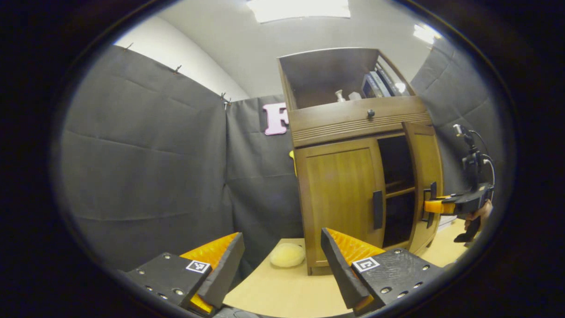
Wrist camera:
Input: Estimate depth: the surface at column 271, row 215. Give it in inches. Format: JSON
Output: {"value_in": 41.4}
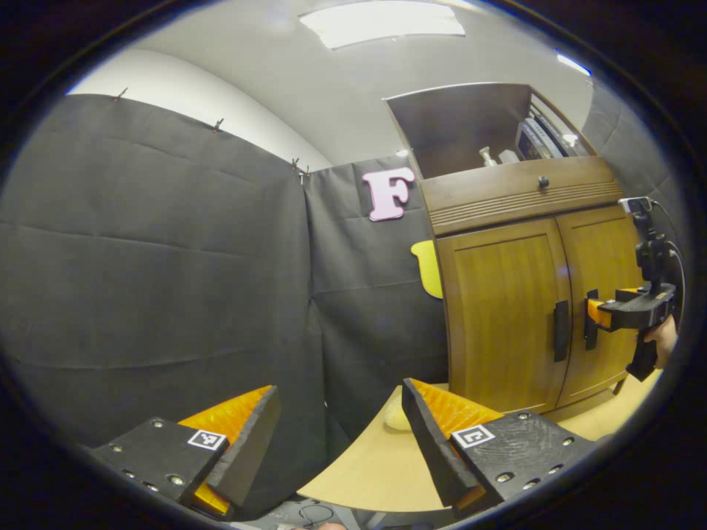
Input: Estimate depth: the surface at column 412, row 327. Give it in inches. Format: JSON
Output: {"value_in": 41.0}
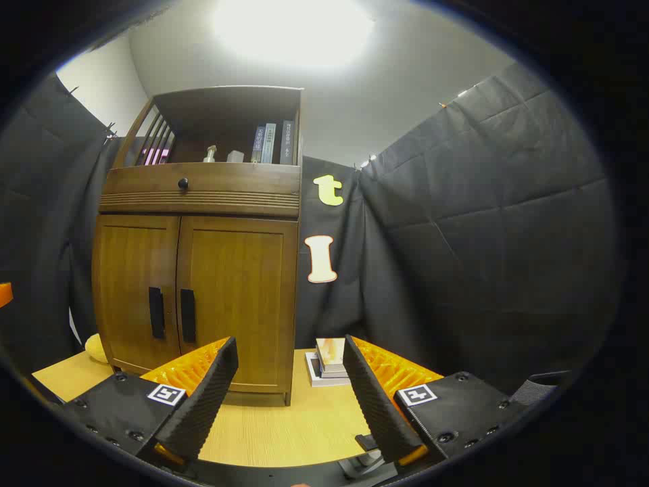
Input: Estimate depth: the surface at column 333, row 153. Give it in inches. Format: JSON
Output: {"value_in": 65.3}
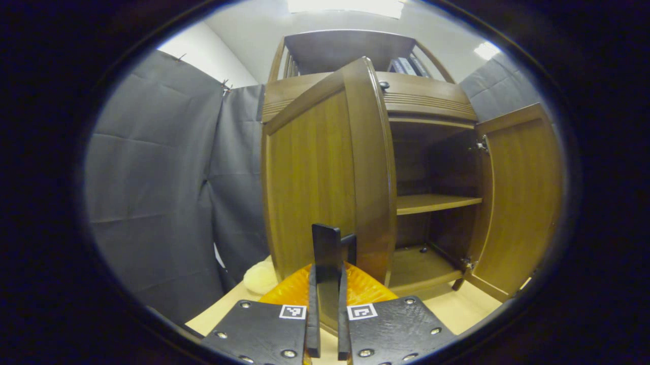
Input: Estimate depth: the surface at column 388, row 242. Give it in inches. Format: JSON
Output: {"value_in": 4.8}
